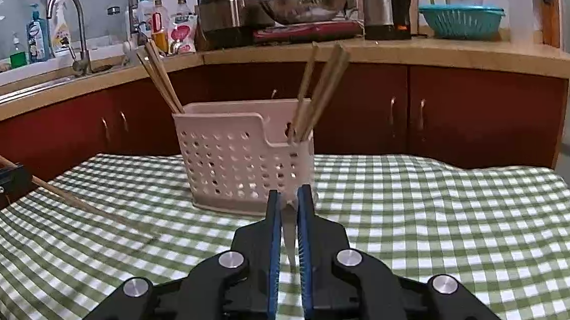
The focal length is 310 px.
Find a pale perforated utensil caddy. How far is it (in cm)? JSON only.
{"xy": [237, 153], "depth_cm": 38.9}
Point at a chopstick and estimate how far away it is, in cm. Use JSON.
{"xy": [337, 63], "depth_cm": 29.4}
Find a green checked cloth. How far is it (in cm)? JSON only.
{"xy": [511, 233], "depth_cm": 29.0}
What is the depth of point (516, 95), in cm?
51.0
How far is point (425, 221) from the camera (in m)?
0.35
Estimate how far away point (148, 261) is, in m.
0.32
